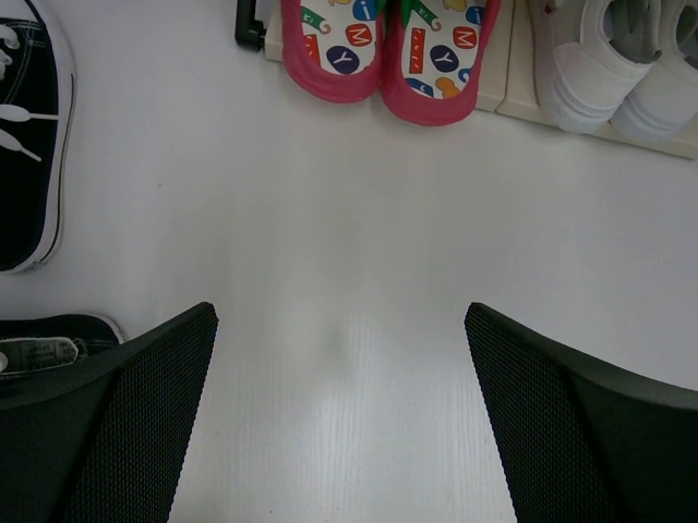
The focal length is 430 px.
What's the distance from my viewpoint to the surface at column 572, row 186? Looks like 42.3 centimetres.
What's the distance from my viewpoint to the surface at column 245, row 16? Looks like 37.7 centimetres.
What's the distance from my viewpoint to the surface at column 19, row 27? Looks like 33.9 centimetres.
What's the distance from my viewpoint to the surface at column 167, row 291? Looks like 35.7 centimetres.
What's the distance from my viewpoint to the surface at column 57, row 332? Looks like 28.7 centimetres.
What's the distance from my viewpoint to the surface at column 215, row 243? Looks like 36.9 centimetres.
